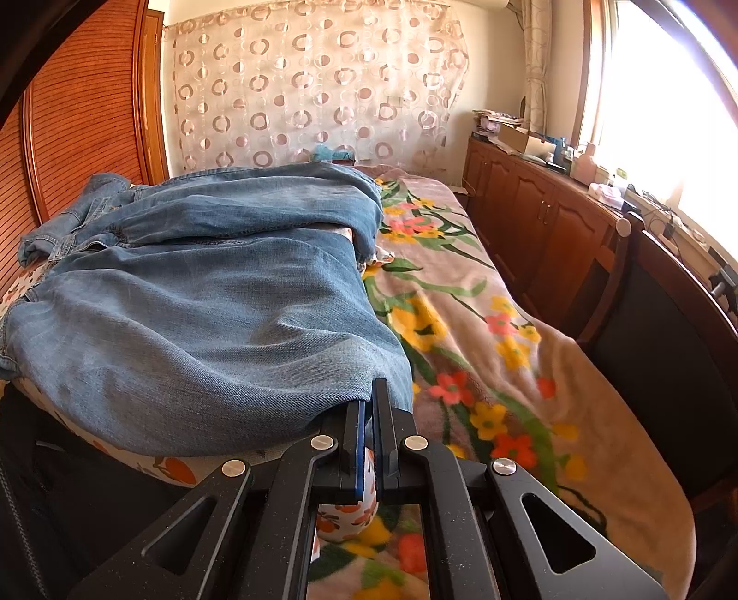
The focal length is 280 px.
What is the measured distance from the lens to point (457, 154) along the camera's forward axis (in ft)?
6.016

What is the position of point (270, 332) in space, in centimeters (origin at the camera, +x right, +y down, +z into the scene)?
(-5.2, 0.9, 14.6)

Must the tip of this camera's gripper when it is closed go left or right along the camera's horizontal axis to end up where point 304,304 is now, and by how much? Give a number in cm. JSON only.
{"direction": "left", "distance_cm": 3.8}

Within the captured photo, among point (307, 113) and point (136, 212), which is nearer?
point (136, 212)

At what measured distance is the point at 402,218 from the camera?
0.955 m

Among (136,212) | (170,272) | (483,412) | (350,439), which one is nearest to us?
(350,439)

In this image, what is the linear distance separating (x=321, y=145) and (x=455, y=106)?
1029 mm

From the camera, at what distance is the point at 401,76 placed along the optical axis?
56.45 inches

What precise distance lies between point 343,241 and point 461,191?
2.032 meters

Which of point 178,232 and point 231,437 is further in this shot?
point 178,232

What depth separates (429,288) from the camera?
616 millimetres

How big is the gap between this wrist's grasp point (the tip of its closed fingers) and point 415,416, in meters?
0.290

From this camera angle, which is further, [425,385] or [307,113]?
[307,113]

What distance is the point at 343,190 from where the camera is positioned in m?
0.333

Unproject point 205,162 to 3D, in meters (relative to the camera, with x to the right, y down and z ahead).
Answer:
(-1.281, -1.212, 1.753)

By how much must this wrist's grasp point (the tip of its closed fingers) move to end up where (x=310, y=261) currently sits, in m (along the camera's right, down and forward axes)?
(-0.040, -0.073, 0.061)

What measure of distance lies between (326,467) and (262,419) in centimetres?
4.0

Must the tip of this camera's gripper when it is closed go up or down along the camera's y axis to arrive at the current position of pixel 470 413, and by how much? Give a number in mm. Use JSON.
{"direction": "down", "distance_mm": 110}

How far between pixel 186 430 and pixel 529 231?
1.484 metres

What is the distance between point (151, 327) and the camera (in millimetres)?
145

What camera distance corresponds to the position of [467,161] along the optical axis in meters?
1.834

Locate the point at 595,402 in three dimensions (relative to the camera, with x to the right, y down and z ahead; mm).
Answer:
(371, 141, 337)

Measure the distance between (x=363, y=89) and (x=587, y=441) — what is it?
217.2 centimetres

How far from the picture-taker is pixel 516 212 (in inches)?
51.10

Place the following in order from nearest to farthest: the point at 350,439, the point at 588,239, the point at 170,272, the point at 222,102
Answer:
1. the point at 350,439
2. the point at 170,272
3. the point at 588,239
4. the point at 222,102

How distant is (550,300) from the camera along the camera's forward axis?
1063 mm

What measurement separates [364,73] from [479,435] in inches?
84.12
